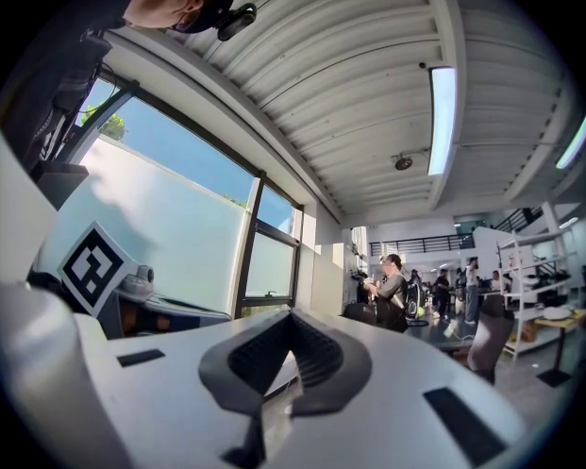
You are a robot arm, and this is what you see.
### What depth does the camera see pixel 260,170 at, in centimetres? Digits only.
158.7

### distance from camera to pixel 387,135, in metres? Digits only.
1.183

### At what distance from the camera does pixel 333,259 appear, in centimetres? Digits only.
171.6

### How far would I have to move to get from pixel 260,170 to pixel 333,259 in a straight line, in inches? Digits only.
54.9

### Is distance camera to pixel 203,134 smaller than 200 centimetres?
yep

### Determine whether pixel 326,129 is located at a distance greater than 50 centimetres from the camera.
yep

